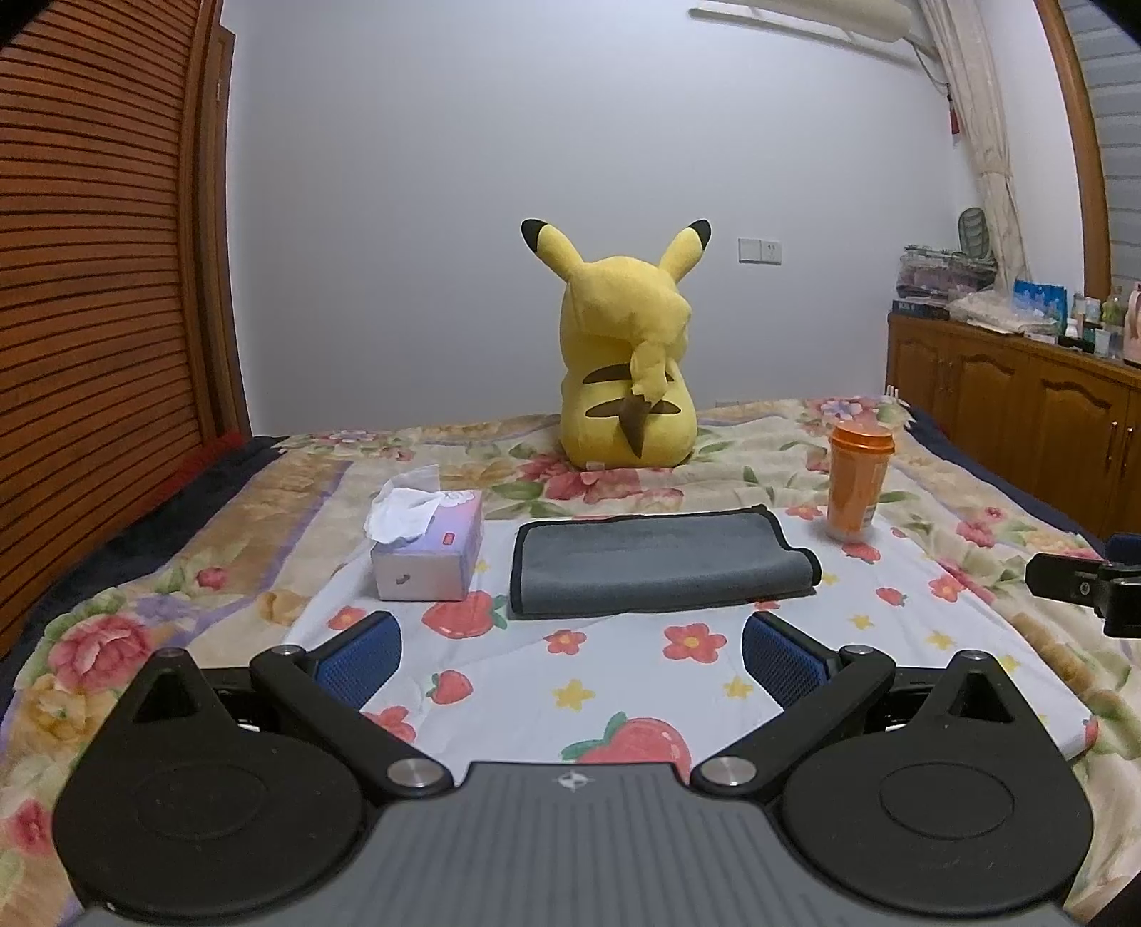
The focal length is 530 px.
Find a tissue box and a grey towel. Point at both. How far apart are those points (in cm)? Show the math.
Tissue box: pixel (428, 550), depth ≈ 48.4 cm
Grey towel: pixel (660, 564), depth ≈ 53.1 cm
Gap in the image plane ≈ 22.4 cm
Depth gap = 53.1 − 48.4 = 4.7 cm
Straight-line distance = √(gap in the image plane² + depth gap²) = √(22.4² + 4.7²) = 22.9 cm
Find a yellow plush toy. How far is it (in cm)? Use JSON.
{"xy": [628, 357], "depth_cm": 83.6}
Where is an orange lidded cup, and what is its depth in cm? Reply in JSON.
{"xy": [856, 482], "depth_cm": 55.0}
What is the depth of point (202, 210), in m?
0.700
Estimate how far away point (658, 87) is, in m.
1.461
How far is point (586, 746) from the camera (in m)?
0.328
